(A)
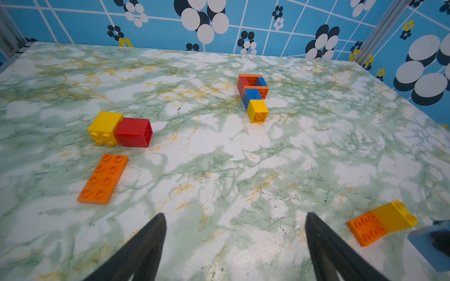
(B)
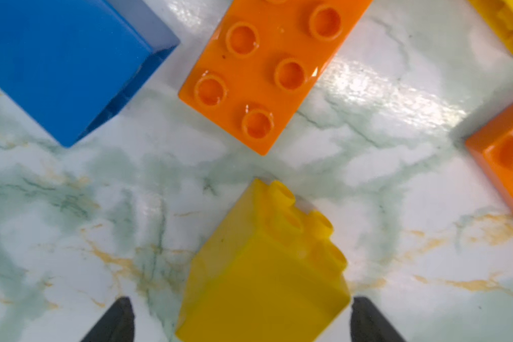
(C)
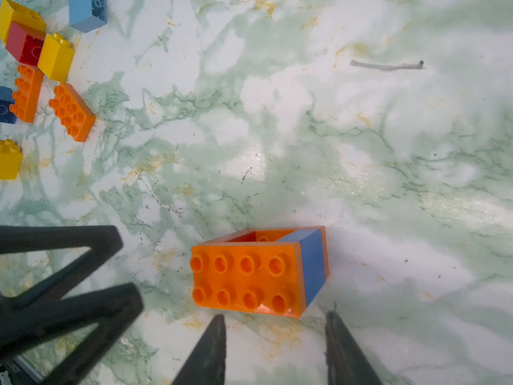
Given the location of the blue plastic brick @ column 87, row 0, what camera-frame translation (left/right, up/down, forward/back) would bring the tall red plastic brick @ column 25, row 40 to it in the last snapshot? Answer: 8.4 cm right, then 2.4 cm up, then 2.5 cm back
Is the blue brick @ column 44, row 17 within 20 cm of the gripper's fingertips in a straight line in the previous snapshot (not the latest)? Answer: Yes
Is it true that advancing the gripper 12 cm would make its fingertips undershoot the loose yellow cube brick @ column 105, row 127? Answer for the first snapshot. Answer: Yes
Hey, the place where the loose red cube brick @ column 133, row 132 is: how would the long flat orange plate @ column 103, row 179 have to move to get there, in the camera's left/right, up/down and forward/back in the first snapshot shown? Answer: 1.9 cm right, then 5.8 cm up, then 3.4 cm forward
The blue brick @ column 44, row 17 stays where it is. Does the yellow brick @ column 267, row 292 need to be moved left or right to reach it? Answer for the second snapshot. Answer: Left
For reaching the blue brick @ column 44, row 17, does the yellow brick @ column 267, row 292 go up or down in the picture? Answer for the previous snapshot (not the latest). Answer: Up
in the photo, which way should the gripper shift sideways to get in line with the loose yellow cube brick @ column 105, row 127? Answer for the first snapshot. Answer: Left
